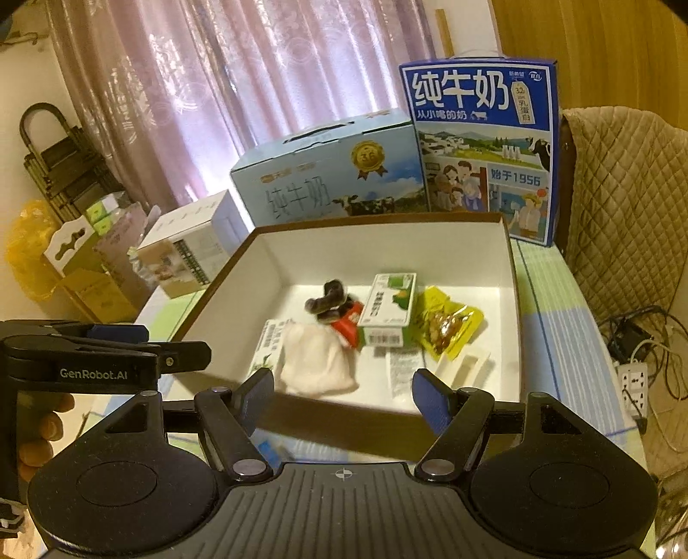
### Is the spot at (325, 198) or is the spot at (176, 85) the farther one from the camera?
a) the spot at (325, 198)
b) the spot at (176, 85)
b

### Please report how much more distance separates the camera from the spot at (96, 165) than from the spot at (291, 108).
a) 3.8in
b) 7.7in
c) 15.8in
d) 1.8in
b

### What is the Euclidean distance between the spot at (96, 165) and the spot at (176, 85)?
a) 119.3in
b) 231.3in
c) 61.6in
d) 31.8in
d

### depth of the spot at (251, 298)
a) 17.7in
b) 11.2in
a

### What distance separates the spot at (435, 171) from the camera?
a) 36.4in
b) 18.6in
c) 71.3in
d) 139.7in
b

### What's the distance to the spot at (528, 54) from the camera position?
a) 21.4in
b) 13.3in
b

